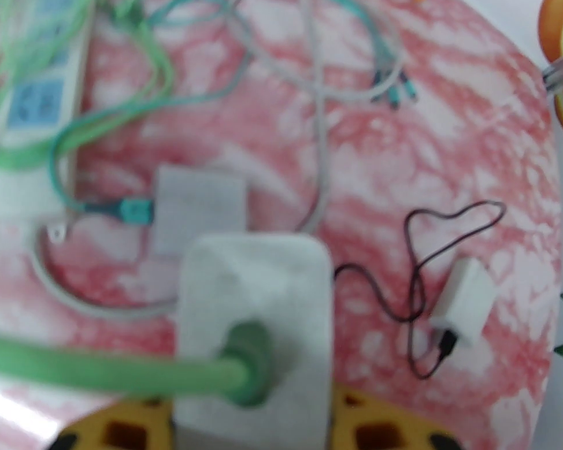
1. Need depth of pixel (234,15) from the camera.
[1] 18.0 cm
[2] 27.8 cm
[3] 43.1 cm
2
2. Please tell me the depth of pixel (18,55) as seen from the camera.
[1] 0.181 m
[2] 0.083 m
1
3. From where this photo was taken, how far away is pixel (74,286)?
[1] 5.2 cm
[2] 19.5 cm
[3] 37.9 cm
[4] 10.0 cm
2
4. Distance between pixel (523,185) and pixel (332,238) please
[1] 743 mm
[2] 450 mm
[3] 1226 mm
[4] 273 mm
4
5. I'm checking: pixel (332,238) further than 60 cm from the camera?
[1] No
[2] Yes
1
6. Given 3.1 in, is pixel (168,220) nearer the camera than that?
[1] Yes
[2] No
2
